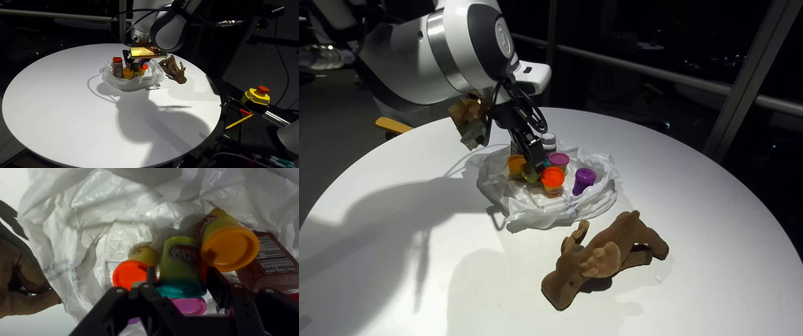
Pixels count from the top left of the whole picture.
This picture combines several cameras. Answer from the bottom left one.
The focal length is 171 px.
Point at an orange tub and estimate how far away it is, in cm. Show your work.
Pixel: (230, 248)
Opposite edges: (200, 227), (249, 262)
Size in the image = √((249 - 200)² + (262 - 227)²) = 60 px
Real size ≈ 6.0 cm
Depth = focal length × real size / size in the image = 171 × 6.0 / 60 = 17.1 cm
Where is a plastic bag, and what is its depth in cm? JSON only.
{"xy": [127, 206], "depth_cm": 17.1}
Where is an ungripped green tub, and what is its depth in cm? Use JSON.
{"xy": [180, 264], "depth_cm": 16.2}
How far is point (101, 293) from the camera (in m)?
0.246
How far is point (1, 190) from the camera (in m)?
0.183
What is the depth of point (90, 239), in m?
0.185
